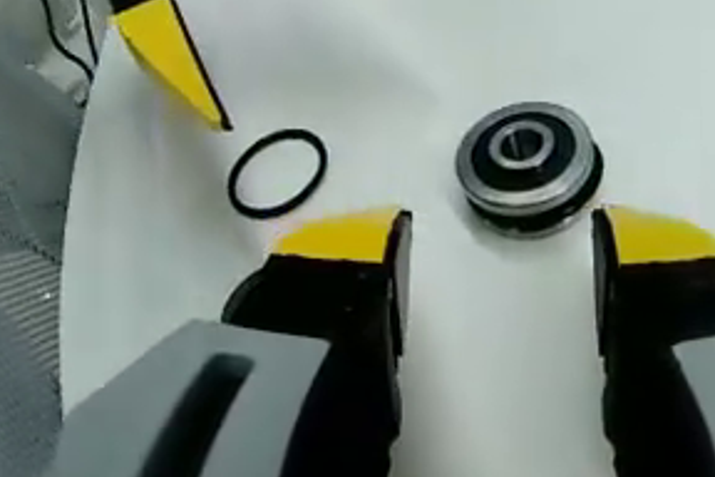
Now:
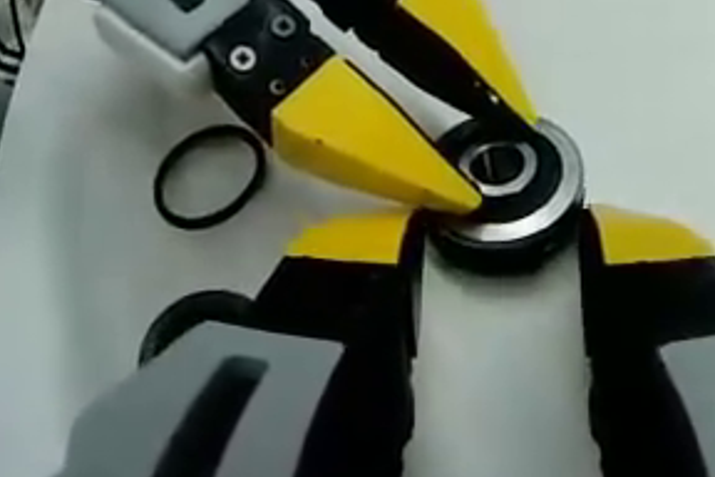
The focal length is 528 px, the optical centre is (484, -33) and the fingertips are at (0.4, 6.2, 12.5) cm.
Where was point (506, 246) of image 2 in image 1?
[527, 211]
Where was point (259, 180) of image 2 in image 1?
[322, 174]
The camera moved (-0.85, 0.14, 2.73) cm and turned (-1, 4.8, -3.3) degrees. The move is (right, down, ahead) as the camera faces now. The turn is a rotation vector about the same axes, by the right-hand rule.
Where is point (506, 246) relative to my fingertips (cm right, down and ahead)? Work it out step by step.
In image 1: (527, 211)
Lens distortion: too large to triangulate
Estimated depth ≈ 10.7 cm
Right of the camera ≈ 0.5 cm
Down from the camera ≈ 6.3 cm
From the fingertips = (right, down, depth) − fingertips = (0.5, 6.3, 10.7) − (0.4, 6.2, 12.5) = (0.1, 0.1, -1.8) cm
Between the fingers? yes
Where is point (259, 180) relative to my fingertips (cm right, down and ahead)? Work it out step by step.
In image 1: (322, 174)
Lens distortion: too large to triangulate
Estimated depth ≈ 14.6 cm
Right of the camera ≈ -7.1 cm
Down from the camera ≈ 6.7 cm
From the fingertips = (right, down, depth) − fingertips = (-7.1, 6.7, 14.6) − (0.4, 6.2, 12.5) = (-7.5, 0.5, 2.1) cm
Between the fingers? no
